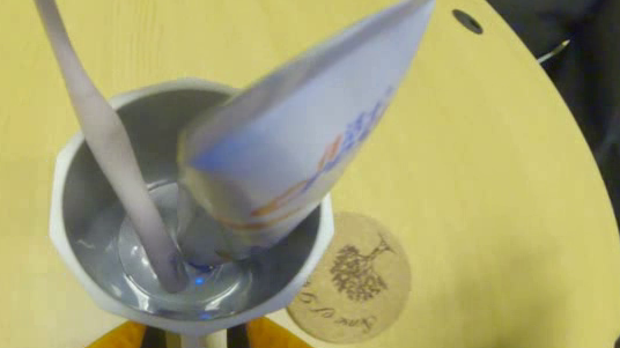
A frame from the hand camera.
Can you see the toothbrush?
Answer: Yes.
